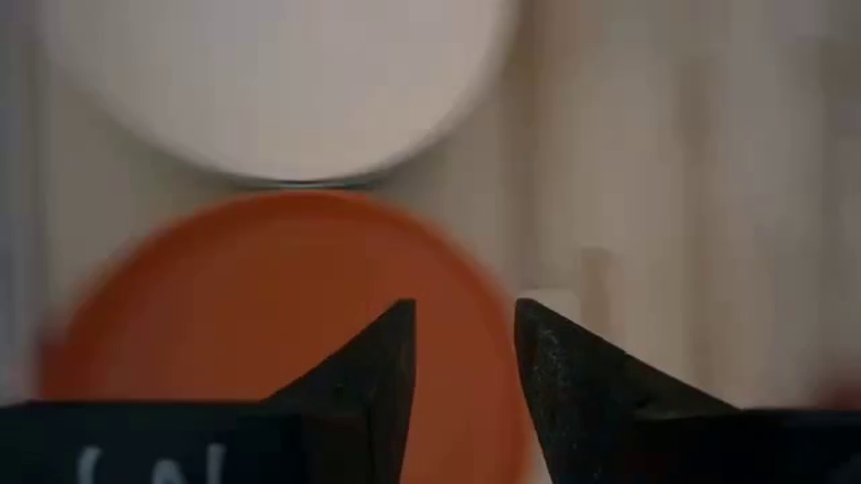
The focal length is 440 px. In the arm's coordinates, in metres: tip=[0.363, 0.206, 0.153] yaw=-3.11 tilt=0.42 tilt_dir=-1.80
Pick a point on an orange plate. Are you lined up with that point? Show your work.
Orange plate: at (257, 316)
Spot straight below the gripper: (429, 296)
Error right in the picture ≈ -0.083 m
Error up in the picture ≈ -0.008 m
Picture right, in the arm's axes = (cos(yaw), sin(yaw)) = (cos(-3.11), sin(-3.11)) = (-1.000, -0.032)
Picture up, in the arm's axes = (-sin(yaw), cos(yaw)) = (0.032, -1.000)
Move = error right × picture right + error up × picture up = -0.083 × (-1.000, -0.032) + (-0.008) × (0.032, -1.000) = (0.083, 0.011) m
New position = tip + move = (0.363, 0.206) + (0.083, 0.011) = (0.446, 0.217) m
Length of the move = √(0.083² + 0.011²) = 0.084 m
Lined up (within 0.02 m)? 0.084 ≥ 0.02, so no
